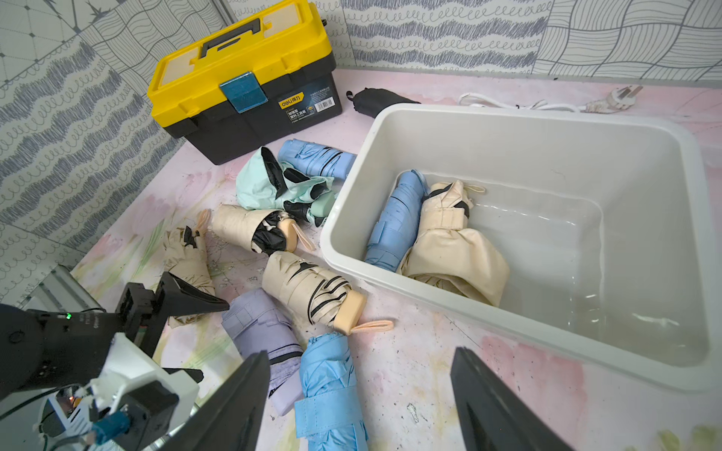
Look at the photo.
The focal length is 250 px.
fingertip move to the blue umbrella seen at (329, 420) (inches; count right and down and forward as positive) = (-1.2, +7.8, +3.3)
